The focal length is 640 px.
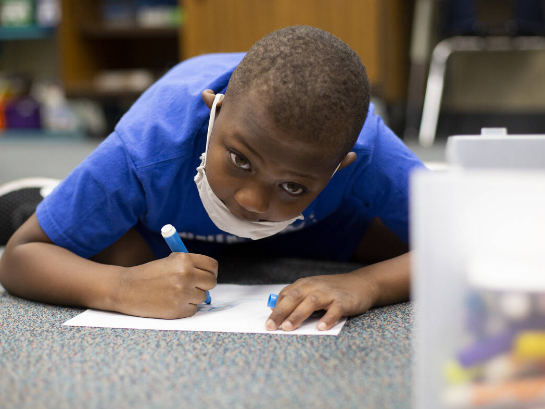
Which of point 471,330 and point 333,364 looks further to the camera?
point 333,364

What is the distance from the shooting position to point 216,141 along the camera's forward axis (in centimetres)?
63

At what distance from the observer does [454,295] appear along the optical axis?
37 centimetres

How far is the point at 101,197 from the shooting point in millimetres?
703

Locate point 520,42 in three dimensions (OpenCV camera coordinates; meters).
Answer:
(0.87, -0.57, 2.25)

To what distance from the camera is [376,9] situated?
2319 mm

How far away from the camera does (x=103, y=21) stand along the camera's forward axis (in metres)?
3.00

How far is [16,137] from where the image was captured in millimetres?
3536

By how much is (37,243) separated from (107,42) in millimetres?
2566

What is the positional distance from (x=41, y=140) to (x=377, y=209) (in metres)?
2.93

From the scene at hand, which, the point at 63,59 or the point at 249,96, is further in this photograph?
the point at 63,59

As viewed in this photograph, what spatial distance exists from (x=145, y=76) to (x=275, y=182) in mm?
2421

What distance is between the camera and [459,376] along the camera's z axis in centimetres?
38

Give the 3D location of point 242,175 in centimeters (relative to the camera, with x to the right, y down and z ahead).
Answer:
(-3, -3, 60)

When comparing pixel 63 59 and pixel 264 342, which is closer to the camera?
pixel 264 342

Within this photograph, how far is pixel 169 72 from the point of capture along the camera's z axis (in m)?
0.97

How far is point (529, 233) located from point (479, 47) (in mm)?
2101

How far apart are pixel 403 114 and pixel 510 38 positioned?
28.3 inches

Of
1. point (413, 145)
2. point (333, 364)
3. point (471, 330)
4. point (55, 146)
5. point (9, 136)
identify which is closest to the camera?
point (471, 330)

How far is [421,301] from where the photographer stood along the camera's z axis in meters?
0.38

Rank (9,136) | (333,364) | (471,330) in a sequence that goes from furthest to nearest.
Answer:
(9,136), (333,364), (471,330)

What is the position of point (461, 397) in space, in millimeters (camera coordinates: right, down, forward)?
(111, 113, 375)

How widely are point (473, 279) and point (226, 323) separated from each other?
33cm
